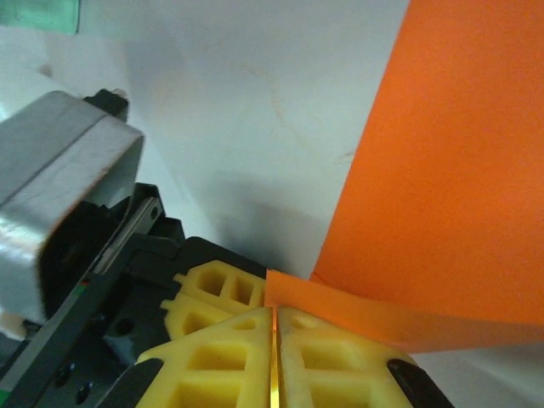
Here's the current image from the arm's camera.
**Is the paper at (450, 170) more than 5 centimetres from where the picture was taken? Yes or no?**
yes

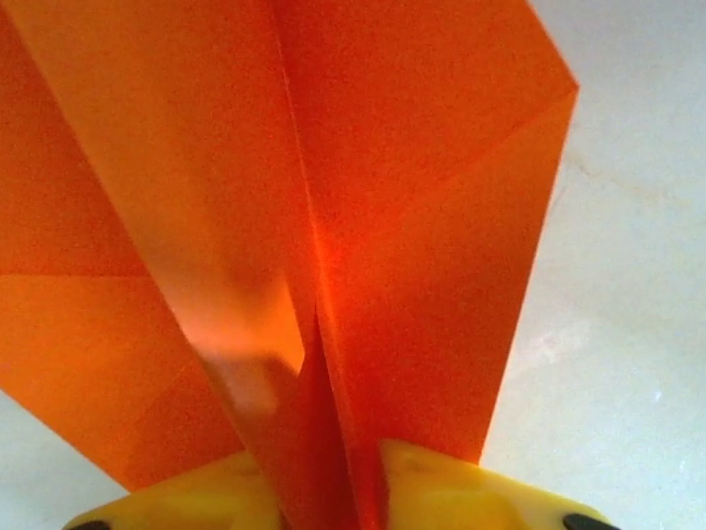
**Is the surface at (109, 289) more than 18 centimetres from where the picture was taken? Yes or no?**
no

